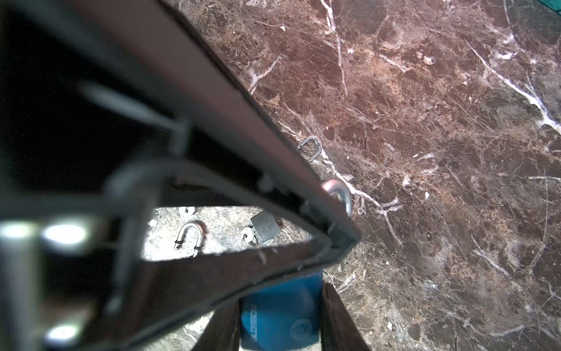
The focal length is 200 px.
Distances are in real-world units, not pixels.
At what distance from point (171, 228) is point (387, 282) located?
27.6 cm

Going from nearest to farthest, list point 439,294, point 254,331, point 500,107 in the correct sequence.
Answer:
point 254,331, point 439,294, point 500,107

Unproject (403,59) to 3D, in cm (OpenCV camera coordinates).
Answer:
(17.5, -16.0, 27.4)

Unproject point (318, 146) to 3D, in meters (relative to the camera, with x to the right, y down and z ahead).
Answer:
(0.053, -0.044, 0.260)

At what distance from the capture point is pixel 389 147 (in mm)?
260

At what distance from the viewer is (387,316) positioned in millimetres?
236

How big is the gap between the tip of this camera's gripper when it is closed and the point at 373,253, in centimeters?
19.5

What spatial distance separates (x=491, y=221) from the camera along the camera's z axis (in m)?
0.249

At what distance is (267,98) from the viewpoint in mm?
268

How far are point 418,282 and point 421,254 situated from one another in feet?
0.102

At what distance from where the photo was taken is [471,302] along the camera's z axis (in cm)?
23.8

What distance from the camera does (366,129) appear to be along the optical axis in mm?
263

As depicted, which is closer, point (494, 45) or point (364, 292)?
point (364, 292)

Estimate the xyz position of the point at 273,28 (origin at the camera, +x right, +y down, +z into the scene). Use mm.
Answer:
(-7, -205, 280)

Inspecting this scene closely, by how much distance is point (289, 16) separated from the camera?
0.282 m

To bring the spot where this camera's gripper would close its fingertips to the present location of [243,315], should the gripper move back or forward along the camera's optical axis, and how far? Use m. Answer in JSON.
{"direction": "back", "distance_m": 0.018}

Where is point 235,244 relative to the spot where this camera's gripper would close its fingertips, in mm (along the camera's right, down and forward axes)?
(-53, 23, 152)

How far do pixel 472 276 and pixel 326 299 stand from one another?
0.283 metres

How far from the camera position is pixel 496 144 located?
10.23 inches

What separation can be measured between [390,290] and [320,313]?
0.697 ft

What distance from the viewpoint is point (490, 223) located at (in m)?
0.248

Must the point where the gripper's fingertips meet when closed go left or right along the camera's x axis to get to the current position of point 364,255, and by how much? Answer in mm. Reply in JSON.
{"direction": "right", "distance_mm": 109}

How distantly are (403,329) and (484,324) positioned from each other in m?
0.099

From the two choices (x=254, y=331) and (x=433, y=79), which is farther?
(x=433, y=79)

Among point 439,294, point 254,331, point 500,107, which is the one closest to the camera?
point 254,331

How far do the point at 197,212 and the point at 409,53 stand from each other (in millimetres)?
353

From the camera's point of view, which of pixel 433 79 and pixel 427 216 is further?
pixel 433 79
